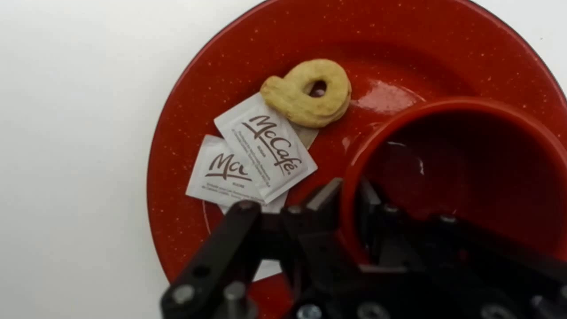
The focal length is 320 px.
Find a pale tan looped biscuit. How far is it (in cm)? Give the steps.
Pixel: (310, 111)
Edges: (277, 110), (348, 79)
Apparent size = √((348 - 277)² + (110 - 79)²) = 77 px
Actual size ≈ 4.7 cm
Distance = focal length × actual size / apparent size = 320 × 4.7 / 77 = 19.5 cm
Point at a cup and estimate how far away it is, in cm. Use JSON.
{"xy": [463, 158], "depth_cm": 20.0}
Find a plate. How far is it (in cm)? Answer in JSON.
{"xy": [420, 50], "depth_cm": 19.8}
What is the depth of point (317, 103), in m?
0.200
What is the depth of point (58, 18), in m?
0.224
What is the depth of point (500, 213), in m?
0.182
